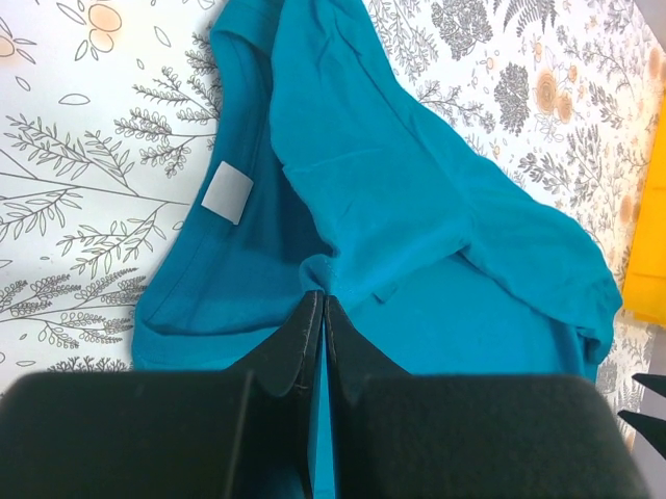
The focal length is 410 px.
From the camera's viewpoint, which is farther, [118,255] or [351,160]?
[351,160]

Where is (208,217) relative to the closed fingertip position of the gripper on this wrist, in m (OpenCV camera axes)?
(-0.059, -0.036, 0.062)

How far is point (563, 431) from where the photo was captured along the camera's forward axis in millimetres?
29

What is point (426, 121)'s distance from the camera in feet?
0.96

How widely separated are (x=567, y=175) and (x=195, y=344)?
423 mm

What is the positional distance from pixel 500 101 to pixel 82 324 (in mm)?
354

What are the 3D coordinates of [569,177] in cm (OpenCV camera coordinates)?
(26.8, -8.3, 44.3)

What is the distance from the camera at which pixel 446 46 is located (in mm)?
306

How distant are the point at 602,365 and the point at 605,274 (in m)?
0.17

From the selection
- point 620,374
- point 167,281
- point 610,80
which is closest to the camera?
point 167,281

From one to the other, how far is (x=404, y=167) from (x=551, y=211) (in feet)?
0.71

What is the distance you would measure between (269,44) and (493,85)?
22.0 cm

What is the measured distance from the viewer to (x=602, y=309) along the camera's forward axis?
476 millimetres

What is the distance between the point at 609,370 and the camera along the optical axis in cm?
58.0

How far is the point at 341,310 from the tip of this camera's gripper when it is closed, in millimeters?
28

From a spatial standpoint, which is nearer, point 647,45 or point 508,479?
point 508,479

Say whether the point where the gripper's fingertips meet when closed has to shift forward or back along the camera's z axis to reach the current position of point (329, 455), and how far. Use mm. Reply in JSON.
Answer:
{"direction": "back", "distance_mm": 94}

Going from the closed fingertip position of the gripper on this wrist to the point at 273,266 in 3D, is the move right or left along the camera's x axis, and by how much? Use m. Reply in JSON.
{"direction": "left", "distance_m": 0.028}

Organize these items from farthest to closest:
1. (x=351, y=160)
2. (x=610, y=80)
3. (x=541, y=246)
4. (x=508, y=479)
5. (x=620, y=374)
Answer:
(x=620, y=374), (x=610, y=80), (x=541, y=246), (x=351, y=160), (x=508, y=479)

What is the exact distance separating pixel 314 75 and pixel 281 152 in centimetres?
5.4

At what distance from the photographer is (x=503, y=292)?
15.44 inches

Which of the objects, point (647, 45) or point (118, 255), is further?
point (647, 45)

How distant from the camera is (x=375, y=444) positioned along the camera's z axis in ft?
0.10

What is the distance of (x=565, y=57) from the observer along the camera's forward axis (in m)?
0.41

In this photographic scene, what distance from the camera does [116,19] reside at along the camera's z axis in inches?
7.08

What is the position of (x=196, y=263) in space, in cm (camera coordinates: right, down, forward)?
(-6.6, 0.5, 21.0)

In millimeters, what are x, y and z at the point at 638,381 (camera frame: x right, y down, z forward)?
(389, 158, 500)
